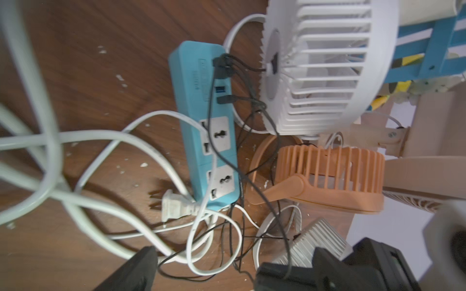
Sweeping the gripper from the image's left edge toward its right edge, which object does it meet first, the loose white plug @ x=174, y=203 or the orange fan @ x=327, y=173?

The loose white plug

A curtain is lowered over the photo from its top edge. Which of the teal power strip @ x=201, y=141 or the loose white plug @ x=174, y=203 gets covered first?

The teal power strip

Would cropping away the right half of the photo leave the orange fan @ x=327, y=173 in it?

No

